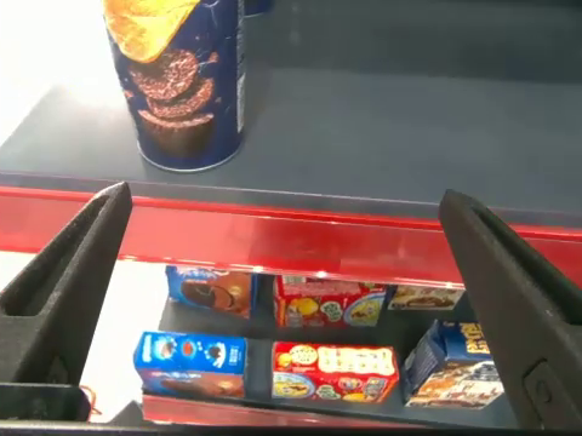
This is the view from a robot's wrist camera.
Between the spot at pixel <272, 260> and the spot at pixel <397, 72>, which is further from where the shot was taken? The more distant is the spot at pixel <397, 72>.
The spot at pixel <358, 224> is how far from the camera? I'd say 21.3 cm.
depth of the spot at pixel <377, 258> The spot at pixel <377, 258> sits about 22.2 cm away.
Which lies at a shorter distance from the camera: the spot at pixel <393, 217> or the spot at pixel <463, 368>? The nearer one is the spot at pixel <393, 217>.
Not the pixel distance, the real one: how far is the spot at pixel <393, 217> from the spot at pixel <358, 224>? roughly 1.9 cm
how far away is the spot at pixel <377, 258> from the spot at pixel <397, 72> 15.7 cm
